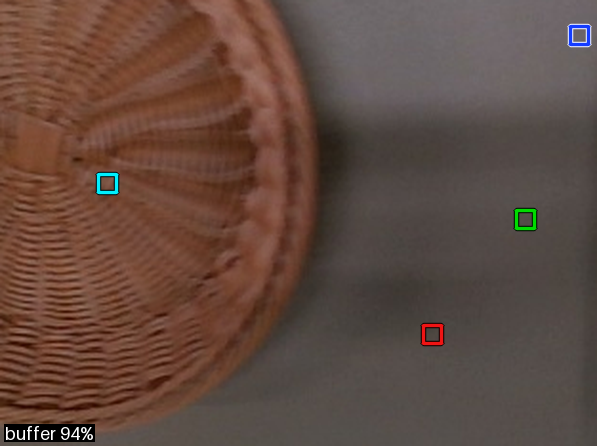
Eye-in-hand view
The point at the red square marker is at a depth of 41 centimetres.
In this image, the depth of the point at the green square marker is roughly 38 centimetres.
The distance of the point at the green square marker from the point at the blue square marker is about 10 centimetres.
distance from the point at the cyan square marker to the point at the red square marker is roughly 19 centimetres
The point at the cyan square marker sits 40 centimetres from the camera.
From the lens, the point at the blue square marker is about 35 centimetres away.
